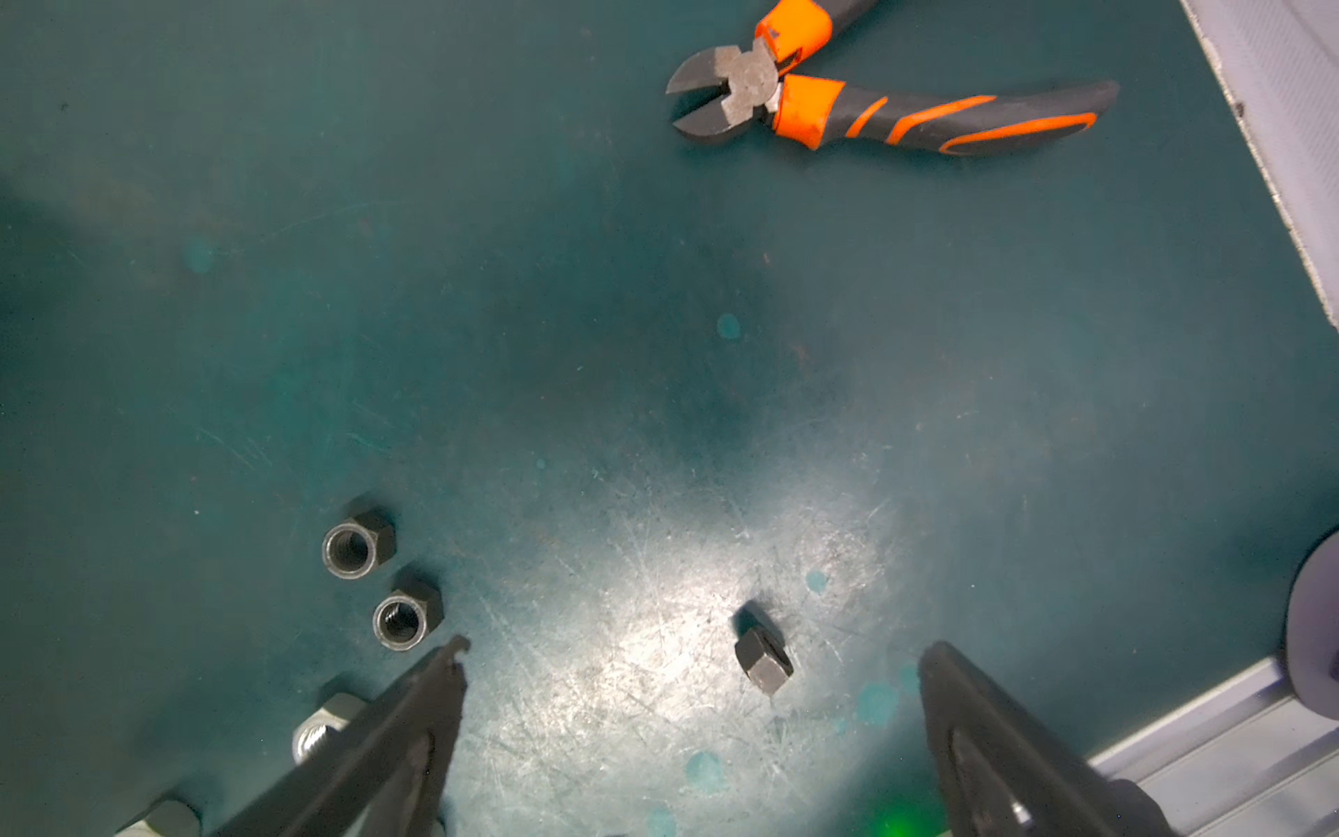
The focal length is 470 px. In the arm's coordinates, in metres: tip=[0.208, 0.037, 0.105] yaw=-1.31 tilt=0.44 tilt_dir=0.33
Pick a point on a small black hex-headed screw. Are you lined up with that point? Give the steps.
Small black hex-headed screw: at (762, 660)
Where the gripper would land: (693, 531)
Error right in the picture ≈ 0.025 m
Error up in the picture ≈ -0.039 m
Picture right, in the arm's axes = (cos(yaw), sin(yaw)) = (cos(-1.31), sin(-1.31)) = (0.258, -0.966)
Picture up, in the arm's axes = (-sin(yaw), cos(yaw)) = (0.966, 0.258)
Move = error right · picture right + error up · picture up = 0.025 · (0.258, -0.966) + (-0.039) · (0.966, 0.258) = (-0.031, -0.034) m
Target = tip + move = (0.208, 0.037) + (-0.031, -0.034) = (0.177, 0.003) m
Length of the move = √((-0.031)² + (-0.034)²) = 0.046 m
Lined up (within 0.02 m)? 0.046 ≥ 0.02, so no
